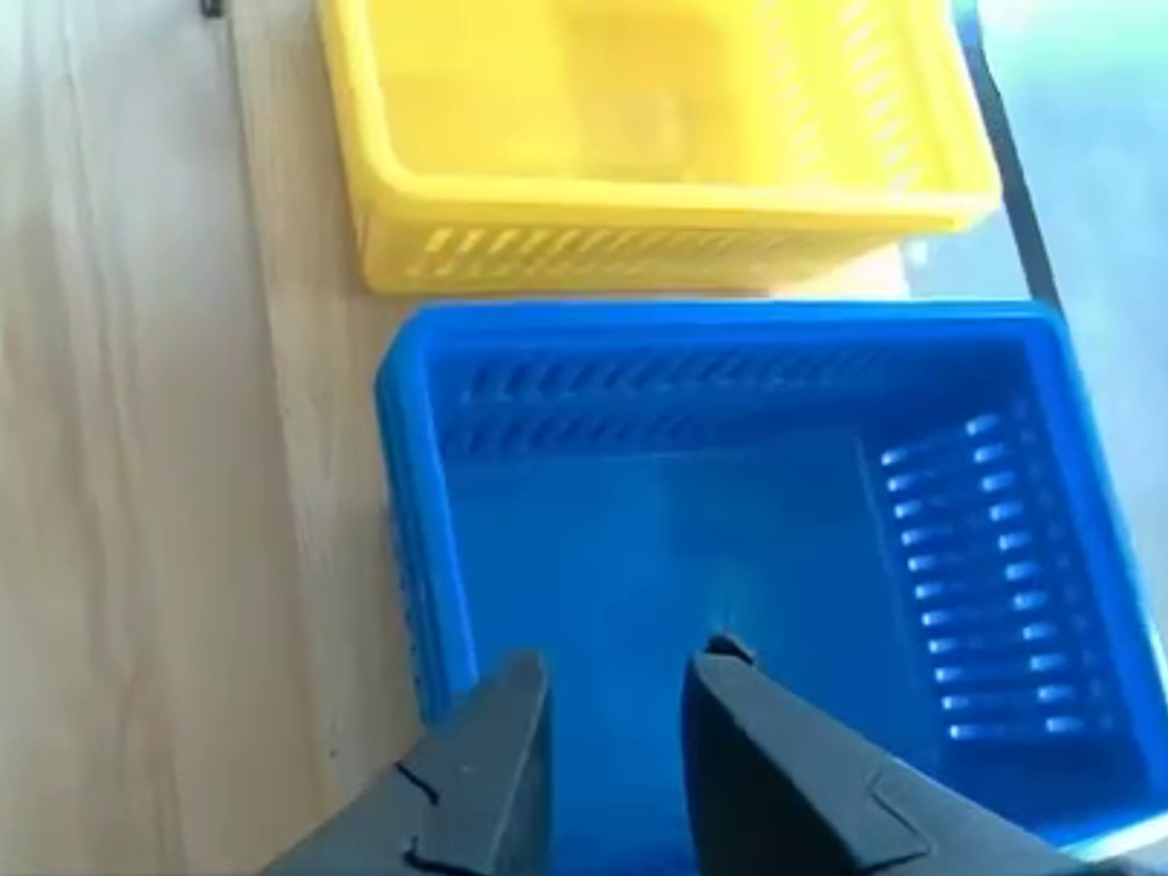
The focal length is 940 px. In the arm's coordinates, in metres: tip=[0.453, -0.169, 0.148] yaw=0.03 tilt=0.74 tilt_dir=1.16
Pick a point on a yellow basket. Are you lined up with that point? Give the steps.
Yellow basket: pixel (602, 143)
Going straight down, the gripper lands at: (361, 754)
Offset right in the picture ≈ 0.065 m
Offset up in the picture ≈ 0.196 m
Picture right, in the arm's axes = (cos(yaw), sin(yaw)) = (cos(0.03), sin(0.03)) = (1.000, 0.030)
Picture up, in the arm's axes = (-sin(yaw), cos(yaw)) = (-0.030, 1.000)
Move = offset right · picture right + offset up · picture up = 0.065 · (1.000, 0.030) + 0.196 · (-0.030, 1.000) = (0.059, 0.198) m
New position = tip + move = (0.453, -0.169) + (0.059, 0.198) = (0.512, 0.029) m
Distance to move = √(0.059² + 0.198²) = 0.207 m
Lined up (within 0.02 m)? 0.207 ≥ 0.02, so no
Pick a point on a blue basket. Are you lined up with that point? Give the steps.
Blue basket: pixel (799, 475)
Going straight down, the gripper lands at: (361, 754)
Offset right in the picture ≈ 0.136 m
Offset up in the picture ≈ 0.091 m
Picture right, in the arm's axes = (cos(yaw), sin(yaw)) = (cos(0.03), sin(0.03)) = (1.000, 0.030)
Picture up, in the arm's axes = (-sin(yaw), cos(yaw)) = (-0.030, 1.000)
Move = offset right · picture right + offset up · picture up = 0.136 · (1.000, 0.030) + 0.091 · (-0.030, 1.000) = (0.133, 0.095) m
New position = tip + move = (0.453, -0.169) + (0.133, 0.095) = (0.586, -0.074) m
Distance to move = √(0.133² + 0.095²) = 0.163 m
Lined up (within 0.02 m)? 0.163 ≥ 0.02, so no
